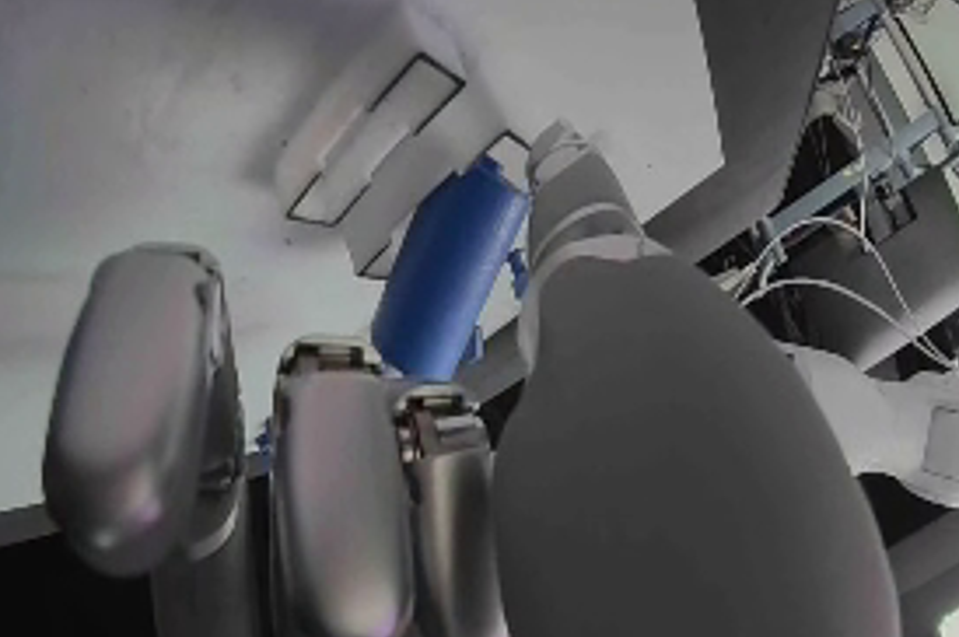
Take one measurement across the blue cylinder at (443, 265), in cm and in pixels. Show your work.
Physical size ≈ 2.7 cm
Opposite edges: (403, 248), (490, 285)
Apparent size = √((490 − 403)² + (285 − 248)²) = 95 px
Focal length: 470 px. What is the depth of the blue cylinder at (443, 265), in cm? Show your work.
Depth = focal length × physical size ÷ apparent size = 470 × 2.7 ÷ 95 = 13.4 cm
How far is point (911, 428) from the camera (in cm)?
42.9
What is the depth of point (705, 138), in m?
0.264
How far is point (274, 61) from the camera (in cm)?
9.3
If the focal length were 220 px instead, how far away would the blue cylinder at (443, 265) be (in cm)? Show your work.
Depth = focal length × physical size ÷ apparent size = 220 × 2.7 ÷ 95 = 6.3 cm
